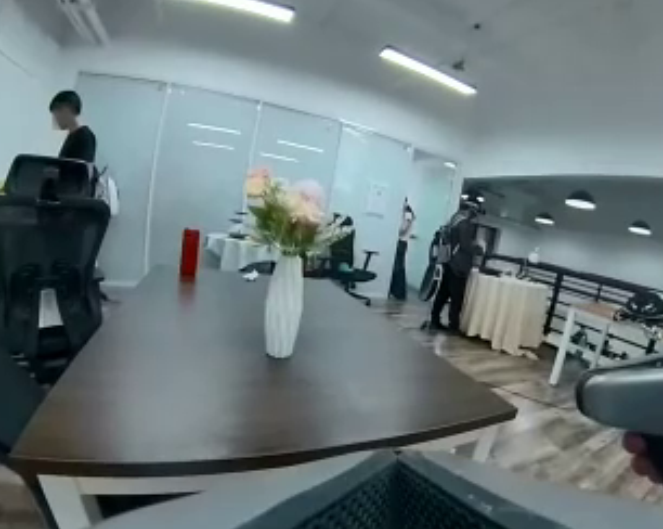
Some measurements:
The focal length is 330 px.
Estimate depth: the spot at [495, 29]. In m, please. Round it. Answer: 3.2 metres
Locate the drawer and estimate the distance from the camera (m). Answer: No drawer in view, so I can't say.
Depth comparison between the spot at [443, 170] and the flowers: which is farther? Answer: the spot at [443, 170]
From this vantage point, how far off is the spot at [328, 109]? In m, please. Round it. Answer: 4.2 metres
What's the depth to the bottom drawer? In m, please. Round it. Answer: The camera can't see the bottom drawer from here.
